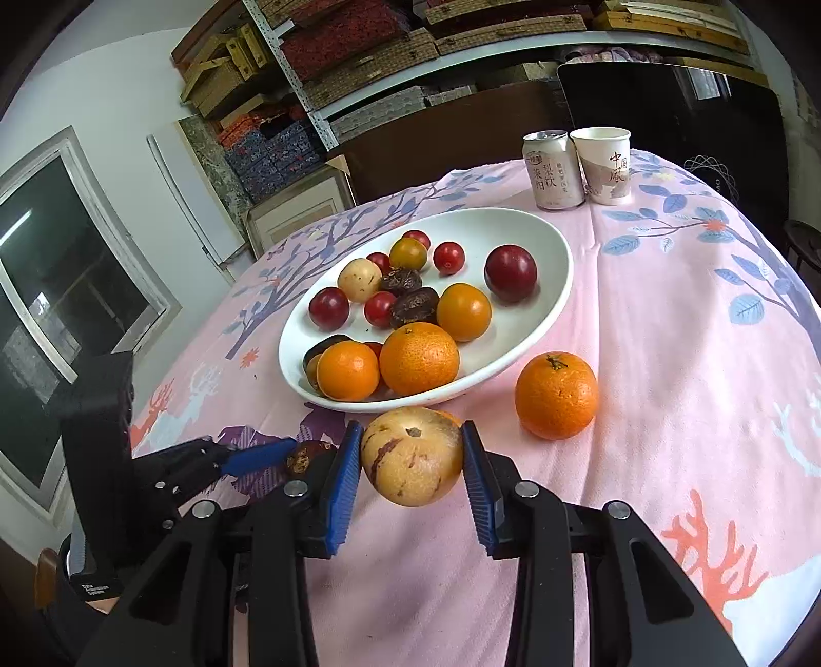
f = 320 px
1. Would shifting the smaller orange at x=349, y=364 to the right, in the camera's view, reduce its clearance from the paper cup?
Yes.
2. If I'm facing the camera, should I look to my left or right of the paper cup to find the smaller orange at x=349, y=364?
Right.
3. Reading the picture as a north-up map, is the paper cup further north than the smaller orange at x=349, y=364?
Yes.
